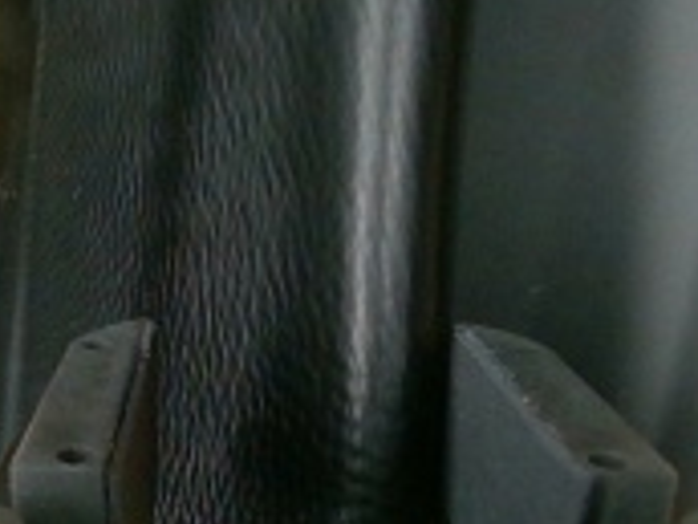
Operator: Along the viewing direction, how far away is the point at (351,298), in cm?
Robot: 10.3 cm
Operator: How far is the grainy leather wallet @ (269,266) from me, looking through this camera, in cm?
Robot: 11.4 cm
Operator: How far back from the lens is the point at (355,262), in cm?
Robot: 10.4 cm
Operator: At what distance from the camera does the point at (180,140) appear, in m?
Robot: 0.136 m
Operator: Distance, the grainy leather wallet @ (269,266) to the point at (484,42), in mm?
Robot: 61 mm
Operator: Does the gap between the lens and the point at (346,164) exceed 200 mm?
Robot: no
